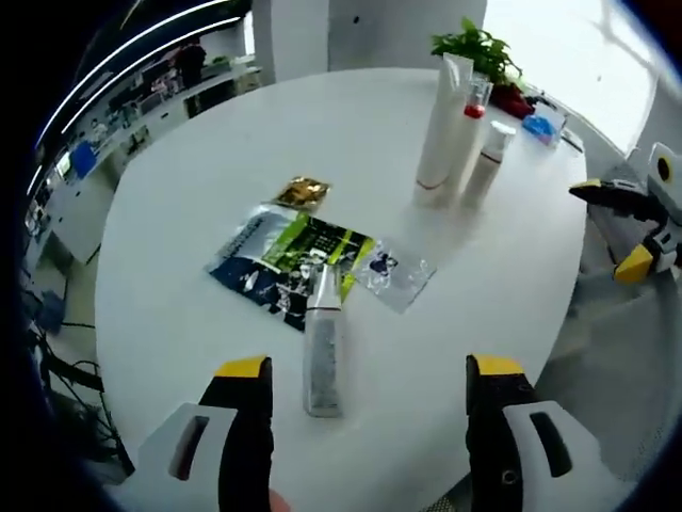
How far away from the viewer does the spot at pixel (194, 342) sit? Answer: about 0.17 m
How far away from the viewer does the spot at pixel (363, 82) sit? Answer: about 0.65 m
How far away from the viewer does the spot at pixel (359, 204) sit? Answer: about 0.27 m
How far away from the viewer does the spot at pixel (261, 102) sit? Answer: about 0.53 m
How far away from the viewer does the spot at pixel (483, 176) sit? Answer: about 0.23 m
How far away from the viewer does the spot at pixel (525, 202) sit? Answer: about 0.30 m
